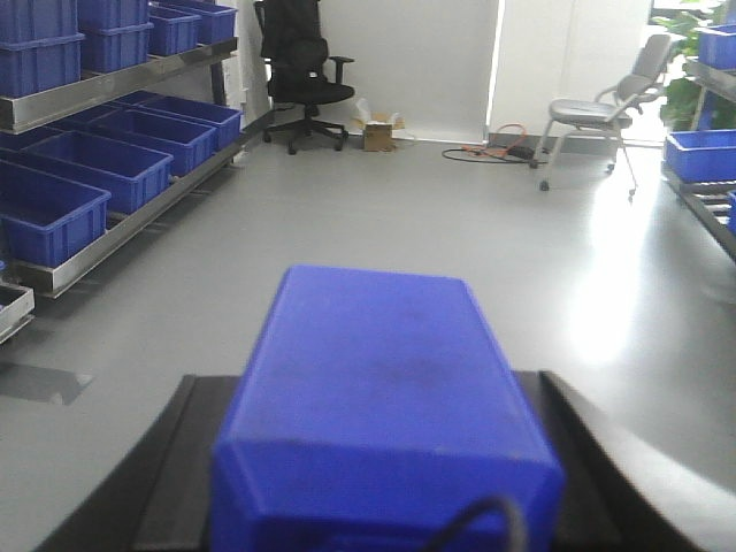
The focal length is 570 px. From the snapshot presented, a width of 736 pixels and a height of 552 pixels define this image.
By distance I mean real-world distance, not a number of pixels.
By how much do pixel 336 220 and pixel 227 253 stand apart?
598 mm

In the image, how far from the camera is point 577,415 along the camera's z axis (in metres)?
0.092

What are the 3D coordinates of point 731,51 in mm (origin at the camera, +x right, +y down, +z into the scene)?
(1575, -889, 2474)

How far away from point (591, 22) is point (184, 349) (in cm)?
317.9

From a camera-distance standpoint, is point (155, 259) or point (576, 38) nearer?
point (155, 259)

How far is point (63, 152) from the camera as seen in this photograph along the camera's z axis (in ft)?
7.827

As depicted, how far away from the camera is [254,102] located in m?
4.036

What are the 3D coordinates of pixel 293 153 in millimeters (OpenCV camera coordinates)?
(-494, -682, 3764)

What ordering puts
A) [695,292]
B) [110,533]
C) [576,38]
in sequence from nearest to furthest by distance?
1. [110,533]
2. [695,292]
3. [576,38]

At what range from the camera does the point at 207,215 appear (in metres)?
2.806

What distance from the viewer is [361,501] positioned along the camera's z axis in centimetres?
6.6

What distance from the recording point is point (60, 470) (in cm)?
136.6

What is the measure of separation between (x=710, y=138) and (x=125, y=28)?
2.706 m

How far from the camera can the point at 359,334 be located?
9.8 cm

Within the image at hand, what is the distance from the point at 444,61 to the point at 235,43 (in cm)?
146.9

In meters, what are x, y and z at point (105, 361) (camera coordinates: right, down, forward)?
(-0.802, 0.323, 1.739)

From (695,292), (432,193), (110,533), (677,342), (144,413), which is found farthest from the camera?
(432,193)

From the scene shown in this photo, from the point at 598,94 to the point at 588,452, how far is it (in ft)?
12.306

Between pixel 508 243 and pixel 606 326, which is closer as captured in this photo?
pixel 606 326

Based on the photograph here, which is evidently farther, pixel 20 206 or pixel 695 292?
pixel 695 292

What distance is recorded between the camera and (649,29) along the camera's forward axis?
3573mm

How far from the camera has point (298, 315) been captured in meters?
0.102

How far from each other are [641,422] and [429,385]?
1743 millimetres
